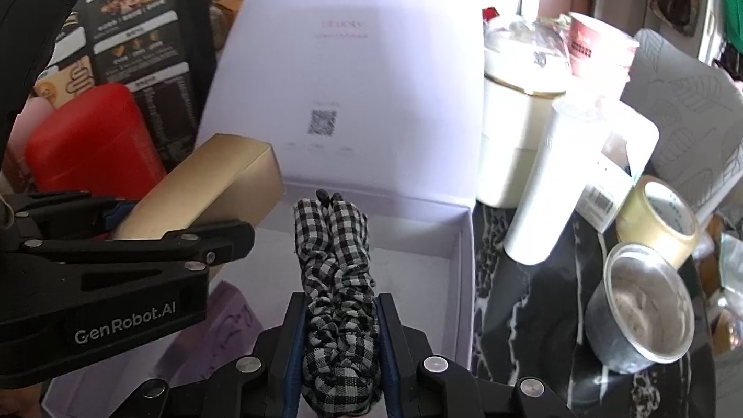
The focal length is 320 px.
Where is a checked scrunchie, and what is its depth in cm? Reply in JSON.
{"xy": [341, 369], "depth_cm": 8.6}
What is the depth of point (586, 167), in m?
0.163
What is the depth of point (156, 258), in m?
0.097
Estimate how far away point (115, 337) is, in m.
0.064
